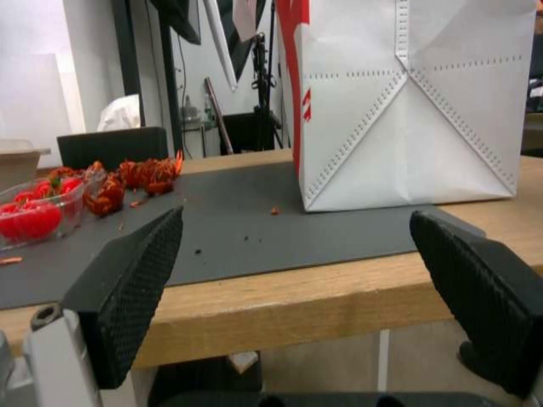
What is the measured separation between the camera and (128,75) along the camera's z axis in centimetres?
85.9

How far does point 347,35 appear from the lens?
24.2 centimetres

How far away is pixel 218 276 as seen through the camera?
18.4cm

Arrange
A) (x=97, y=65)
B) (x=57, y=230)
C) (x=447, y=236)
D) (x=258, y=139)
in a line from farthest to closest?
(x=258, y=139)
(x=97, y=65)
(x=57, y=230)
(x=447, y=236)

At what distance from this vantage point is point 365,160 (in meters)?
0.261

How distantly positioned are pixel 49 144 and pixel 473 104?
90.6cm

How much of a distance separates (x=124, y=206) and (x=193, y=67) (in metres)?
2.607

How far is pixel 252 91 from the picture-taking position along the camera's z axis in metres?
2.844

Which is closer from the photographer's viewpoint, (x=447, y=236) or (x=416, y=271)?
(x=447, y=236)

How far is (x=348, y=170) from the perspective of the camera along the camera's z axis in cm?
26.3

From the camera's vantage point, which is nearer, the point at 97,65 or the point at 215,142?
the point at 97,65

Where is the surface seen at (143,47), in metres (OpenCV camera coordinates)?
(-0.475, -0.439, 1.014)

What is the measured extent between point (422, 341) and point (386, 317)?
143.3 cm

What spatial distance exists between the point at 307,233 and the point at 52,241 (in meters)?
0.255

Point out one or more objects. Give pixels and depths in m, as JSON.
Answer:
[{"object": "white takeout bag", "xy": [413, 112], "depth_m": 0.253}]

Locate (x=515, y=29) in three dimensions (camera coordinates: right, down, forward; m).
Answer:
(0.206, -0.111, 0.229)

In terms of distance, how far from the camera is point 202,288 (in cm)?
17.7

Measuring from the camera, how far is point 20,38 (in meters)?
0.697
